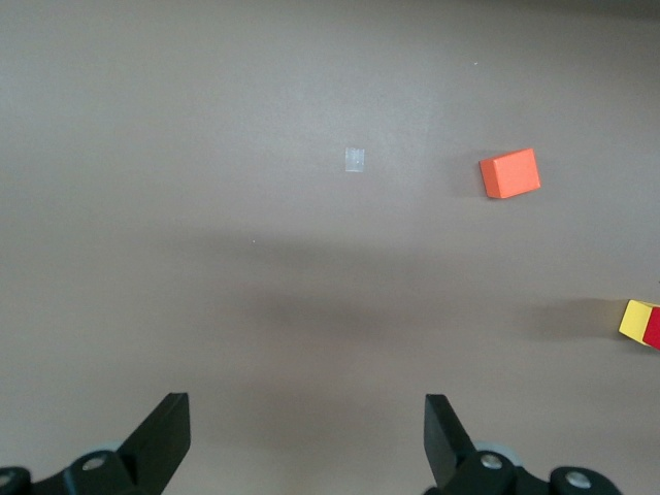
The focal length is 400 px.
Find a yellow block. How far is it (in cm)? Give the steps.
Pixel: (637, 311)
Opposite edges: (632, 338), (642, 302)
Apparent size = √((642 - 632)² + (338 - 302)²) = 37 px
Actual size ≈ 5.0 cm
Depth = focal length × actual size / apparent size = 400 × 5.0 / 37 = 54.1 cm
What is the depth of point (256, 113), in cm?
51.1
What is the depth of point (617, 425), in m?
0.583
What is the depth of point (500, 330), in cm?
56.0
